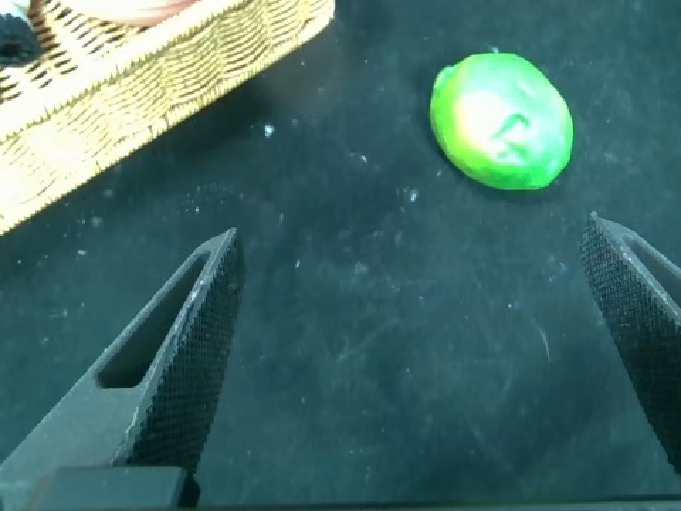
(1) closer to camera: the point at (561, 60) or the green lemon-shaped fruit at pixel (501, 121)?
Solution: The green lemon-shaped fruit at pixel (501, 121).
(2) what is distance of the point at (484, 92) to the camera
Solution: 22.5 centimeters.
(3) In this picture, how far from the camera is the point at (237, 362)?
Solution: 23.9 centimeters.
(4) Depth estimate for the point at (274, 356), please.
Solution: 24.1 centimeters.
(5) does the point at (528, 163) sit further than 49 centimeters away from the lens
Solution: No.
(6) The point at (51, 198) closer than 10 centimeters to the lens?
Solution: No.
